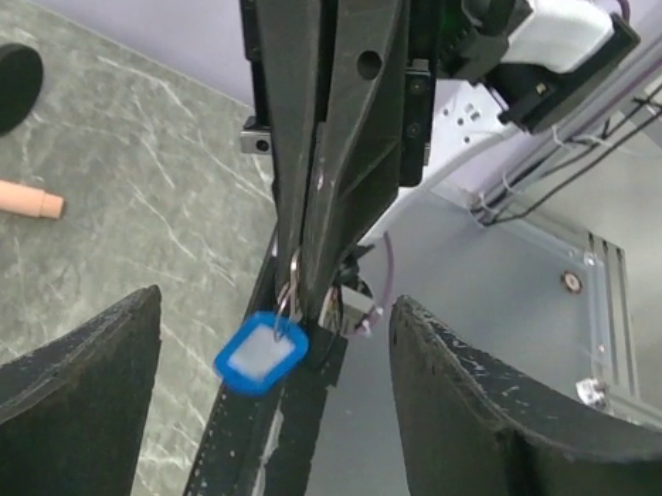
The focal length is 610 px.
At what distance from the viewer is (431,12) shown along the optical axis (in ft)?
0.725

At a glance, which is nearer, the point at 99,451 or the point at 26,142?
the point at 99,451

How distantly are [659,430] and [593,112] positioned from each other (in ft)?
1.490

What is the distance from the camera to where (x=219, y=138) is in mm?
836

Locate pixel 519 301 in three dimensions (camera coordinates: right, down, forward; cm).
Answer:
(27.8, 7.8, 92.5)

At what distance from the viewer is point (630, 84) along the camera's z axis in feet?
2.476

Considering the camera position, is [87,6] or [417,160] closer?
[417,160]

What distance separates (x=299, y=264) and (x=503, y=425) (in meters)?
0.125

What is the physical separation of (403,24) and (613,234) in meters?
1.117

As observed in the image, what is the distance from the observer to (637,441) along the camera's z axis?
6.6 cm

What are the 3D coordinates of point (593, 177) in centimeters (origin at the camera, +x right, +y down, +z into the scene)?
(45.6, -12.3, 108.6)

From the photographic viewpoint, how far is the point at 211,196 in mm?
781

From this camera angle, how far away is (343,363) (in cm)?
73.6

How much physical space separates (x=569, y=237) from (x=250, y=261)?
0.580m

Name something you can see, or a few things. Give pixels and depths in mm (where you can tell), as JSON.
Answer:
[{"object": "black stand", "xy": [4, 87], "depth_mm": 651}, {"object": "small bright-blue tag", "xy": [261, 353], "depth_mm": 200}, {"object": "thin metal ring", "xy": [292, 288]}]

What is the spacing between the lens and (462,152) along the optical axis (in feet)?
1.921

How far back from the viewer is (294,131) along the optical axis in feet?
0.650

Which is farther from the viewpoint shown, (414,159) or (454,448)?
(414,159)
